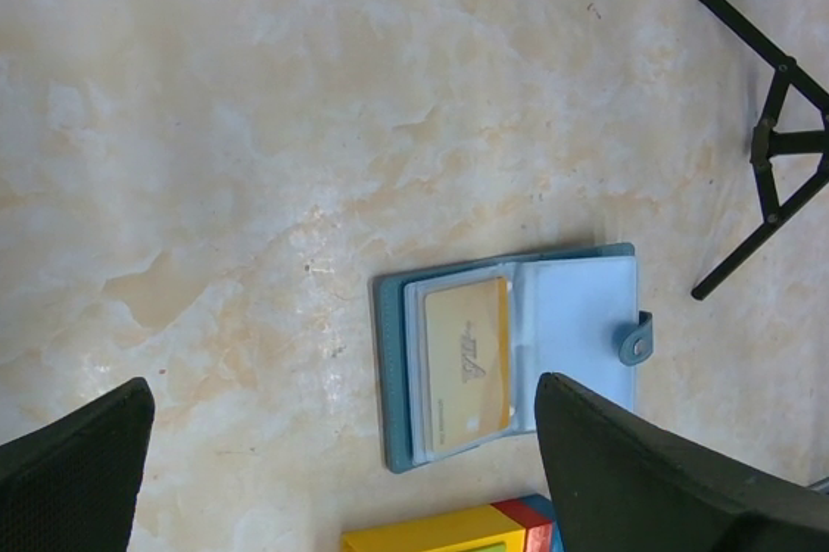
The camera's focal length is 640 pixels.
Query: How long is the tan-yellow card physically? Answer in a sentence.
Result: A ruler laid along the tan-yellow card would read about 0.084m.
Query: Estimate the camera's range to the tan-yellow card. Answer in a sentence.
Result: The camera sees the tan-yellow card at a depth of 0.326m.
